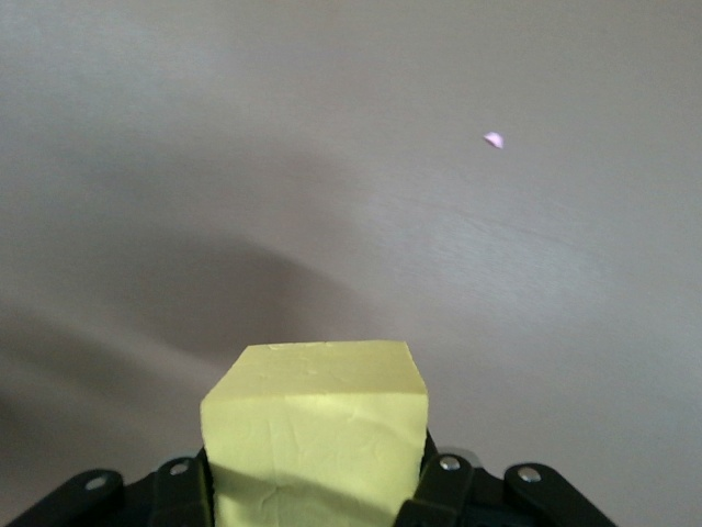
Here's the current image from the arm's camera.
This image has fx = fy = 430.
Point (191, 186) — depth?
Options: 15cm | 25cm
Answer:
25cm
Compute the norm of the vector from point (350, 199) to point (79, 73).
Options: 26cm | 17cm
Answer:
17cm
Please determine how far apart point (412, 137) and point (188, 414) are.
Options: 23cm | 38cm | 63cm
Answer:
23cm
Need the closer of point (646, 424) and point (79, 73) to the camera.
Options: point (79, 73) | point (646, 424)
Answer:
point (79, 73)
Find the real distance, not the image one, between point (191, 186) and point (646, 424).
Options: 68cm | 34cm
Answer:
34cm
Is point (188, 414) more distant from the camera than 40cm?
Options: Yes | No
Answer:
No
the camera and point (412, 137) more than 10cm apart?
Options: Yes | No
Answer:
Yes
